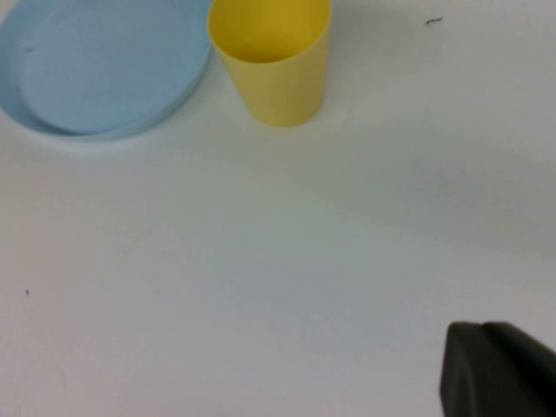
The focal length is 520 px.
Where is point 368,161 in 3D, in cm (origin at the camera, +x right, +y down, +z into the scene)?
(6.9, -3.8, 37.3)

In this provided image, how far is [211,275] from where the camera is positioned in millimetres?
355

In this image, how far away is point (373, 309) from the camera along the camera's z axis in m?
0.332

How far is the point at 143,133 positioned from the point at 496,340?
0.345m

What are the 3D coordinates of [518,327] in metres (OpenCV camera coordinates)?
(0.148, 0.068, 0.317)

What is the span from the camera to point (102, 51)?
437 millimetres

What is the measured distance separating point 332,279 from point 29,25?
345 mm

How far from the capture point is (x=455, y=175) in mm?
361

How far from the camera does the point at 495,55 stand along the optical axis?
39.3 cm

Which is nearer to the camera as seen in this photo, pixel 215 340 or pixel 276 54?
pixel 215 340

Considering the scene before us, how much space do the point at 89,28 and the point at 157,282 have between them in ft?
0.781

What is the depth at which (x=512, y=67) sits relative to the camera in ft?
1.271

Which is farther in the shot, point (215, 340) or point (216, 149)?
point (216, 149)

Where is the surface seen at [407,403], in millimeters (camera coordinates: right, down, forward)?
(79, 111, 309)

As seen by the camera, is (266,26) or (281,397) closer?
(281,397)

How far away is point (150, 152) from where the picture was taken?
0.397 m

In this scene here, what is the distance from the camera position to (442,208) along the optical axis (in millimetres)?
353

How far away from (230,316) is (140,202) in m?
0.110

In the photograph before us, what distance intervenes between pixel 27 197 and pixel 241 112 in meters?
0.173

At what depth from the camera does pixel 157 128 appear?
40.5 cm

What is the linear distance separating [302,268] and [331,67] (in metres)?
0.162
